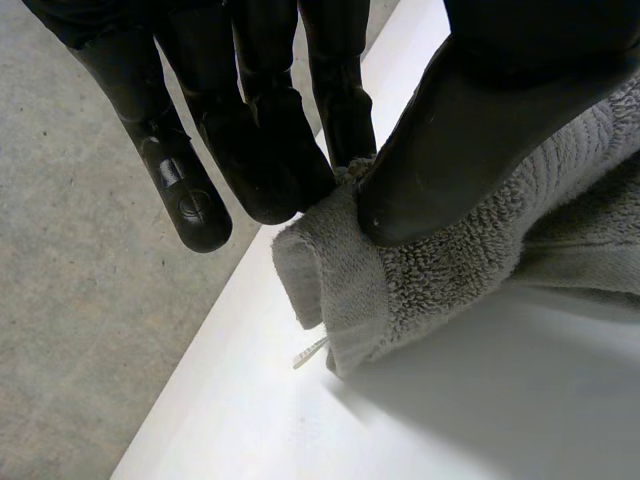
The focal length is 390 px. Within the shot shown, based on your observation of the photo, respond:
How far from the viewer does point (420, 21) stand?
584 millimetres

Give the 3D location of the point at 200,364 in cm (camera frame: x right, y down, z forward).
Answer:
(-16.1, 16.2, 52.4)

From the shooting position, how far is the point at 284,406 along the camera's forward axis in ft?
1.037

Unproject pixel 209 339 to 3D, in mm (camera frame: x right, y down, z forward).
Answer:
(-156, 135, 550)

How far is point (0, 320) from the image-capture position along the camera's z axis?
505 millimetres

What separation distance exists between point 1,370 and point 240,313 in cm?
32.1

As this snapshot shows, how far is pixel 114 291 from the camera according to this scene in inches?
22.08

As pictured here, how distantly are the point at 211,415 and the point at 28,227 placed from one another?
0.352 m

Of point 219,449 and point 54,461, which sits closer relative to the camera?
point 219,449

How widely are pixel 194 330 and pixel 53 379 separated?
19.3 centimetres

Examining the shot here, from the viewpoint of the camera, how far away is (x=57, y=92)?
0.518 metres

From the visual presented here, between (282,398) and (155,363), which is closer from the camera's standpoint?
(282,398)

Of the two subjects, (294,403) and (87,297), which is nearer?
(294,403)

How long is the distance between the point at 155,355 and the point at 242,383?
0.841 ft

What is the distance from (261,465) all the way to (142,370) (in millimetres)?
362

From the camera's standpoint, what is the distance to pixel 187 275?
0.604m

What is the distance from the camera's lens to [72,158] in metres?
0.530

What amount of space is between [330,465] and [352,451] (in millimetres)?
20

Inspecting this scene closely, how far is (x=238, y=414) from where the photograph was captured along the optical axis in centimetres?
36.9

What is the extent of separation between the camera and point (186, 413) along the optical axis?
0.470 meters

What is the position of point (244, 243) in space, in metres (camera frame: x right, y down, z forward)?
(-0.124, 0.000, 0.638)
